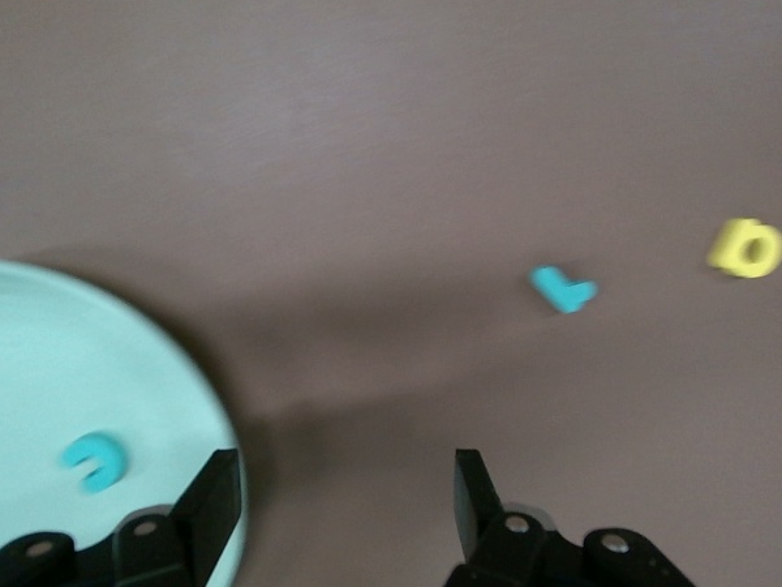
Operator: How far are the gripper fingertips from the green plate seen at column 35, row 377?
(1) 12 in
(2) 6 in
(3) 3 in
Robot: 2
